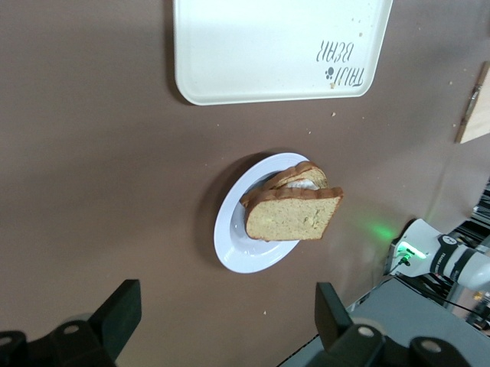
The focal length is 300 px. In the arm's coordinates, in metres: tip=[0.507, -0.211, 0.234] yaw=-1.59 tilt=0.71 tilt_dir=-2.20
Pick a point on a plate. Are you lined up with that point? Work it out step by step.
Plate: at (230, 245)
Going straight down, the gripper lands at: (118, 165)
Offset right in the picture ≈ 0.131 m
Offset up in the picture ≈ -0.164 m
Picture right, in the arm's axes = (cos(yaw), sin(yaw)) = (cos(-1.59), sin(-1.59)) = (-0.019, -1.000)
Picture up, in the arm's axes = (-sin(yaw), cos(yaw)) = (1.000, -0.019)
Move = offset right · picture right + offset up · picture up = 0.131 · (-0.019, -1.000) + (-0.164) · (1.000, -0.019) = (-0.166, -0.128) m
Goal = tip + move = (0.507, -0.211) + (-0.166, -0.128) = (0.341, -0.339) m
Distance to move = √((-0.166)² + (-0.128)²) = 0.210 m
Lined up (within 0.02 m)? 0.210 ≥ 0.02, so no
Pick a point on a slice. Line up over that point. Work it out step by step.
Slice: at (295, 217)
Going straight down, the gripper lands at: (118, 165)
Offset right in the picture ≈ 0.224 m
Offset up in the picture ≈ -0.124 m
Picture right, in the arm's axes = (cos(yaw), sin(yaw)) = (cos(-1.59), sin(-1.59)) = (-0.019, -1.000)
Picture up, in the arm's axes = (-sin(yaw), cos(yaw)) = (1.000, -0.019)
Move = offset right · picture right + offset up · picture up = 0.224 · (-0.019, -1.000) + (-0.124) · (1.000, -0.019) = (-0.128, -0.222) m
Goal = tip + move = (0.507, -0.211) + (-0.128, -0.222) = (0.379, -0.433) m
Distance to move = √((-0.128)² + (-0.222)²) = 0.256 m
Already lined up (within 0.02 m)? 0.256 ≥ 0.02, so no
